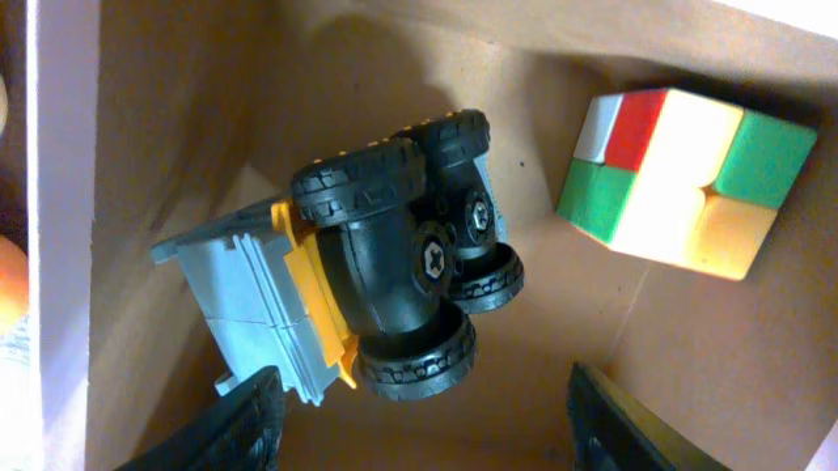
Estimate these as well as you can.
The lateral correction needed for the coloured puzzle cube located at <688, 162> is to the right.
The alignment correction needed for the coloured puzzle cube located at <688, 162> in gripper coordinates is 8.2 cm right and 3.8 cm up.
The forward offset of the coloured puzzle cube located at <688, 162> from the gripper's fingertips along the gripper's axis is 5.3 cm.
